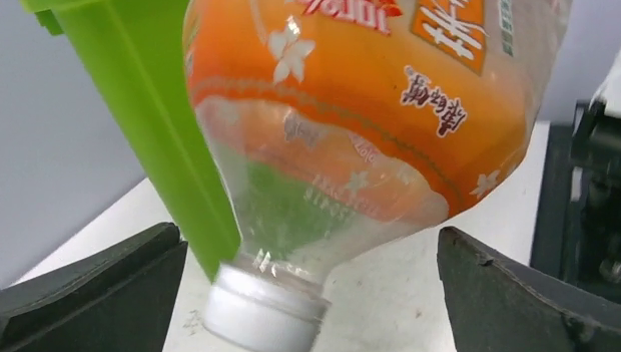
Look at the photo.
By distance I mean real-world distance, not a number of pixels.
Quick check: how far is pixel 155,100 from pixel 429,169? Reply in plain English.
My estimate is 0.356 m.
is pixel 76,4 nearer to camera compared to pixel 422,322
Yes
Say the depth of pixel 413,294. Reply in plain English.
0.479 m, roughly.
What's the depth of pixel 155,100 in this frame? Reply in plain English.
Maybe 0.409 m.
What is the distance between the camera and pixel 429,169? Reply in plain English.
That's 0.105 m.
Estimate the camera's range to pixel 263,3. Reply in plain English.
About 0.094 m.
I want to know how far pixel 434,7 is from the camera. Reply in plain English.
Roughly 0.107 m.
